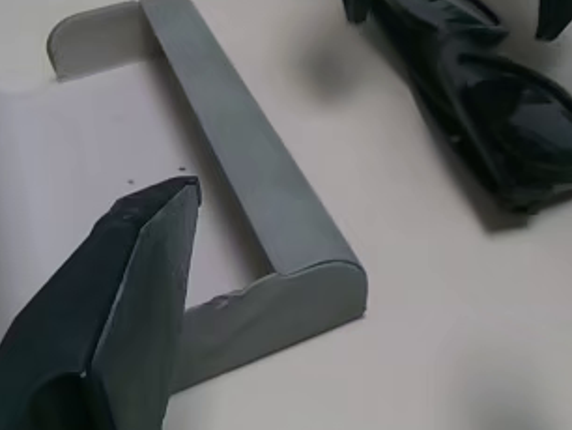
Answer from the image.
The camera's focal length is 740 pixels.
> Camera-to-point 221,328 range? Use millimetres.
174 mm
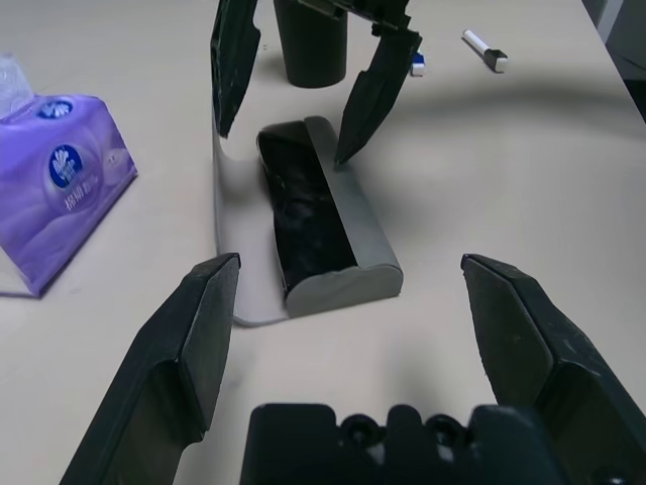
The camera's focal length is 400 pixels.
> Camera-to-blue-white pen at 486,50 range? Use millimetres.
405 mm
